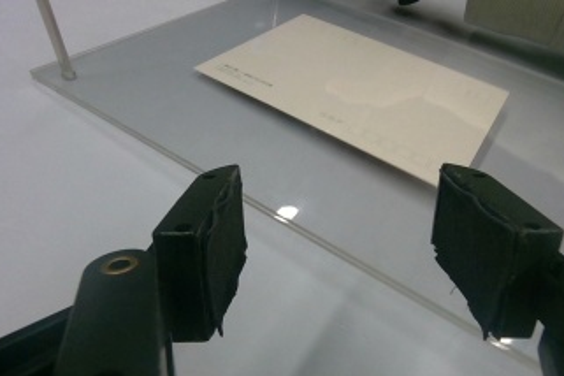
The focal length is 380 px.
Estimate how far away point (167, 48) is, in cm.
27.4
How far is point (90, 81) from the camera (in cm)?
23.5
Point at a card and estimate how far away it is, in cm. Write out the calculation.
Location: (357, 83)
Opposite edges: (259, 36), (482, 144)
Size in pixels = √((482 - 259)² + (144 - 36)²) = 248 px
Real size ≈ 18.7 cm
Depth = focal length × real size / size in pixels = 380 × 18.7 / 248 = 28.7 cm
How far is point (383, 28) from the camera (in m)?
0.35
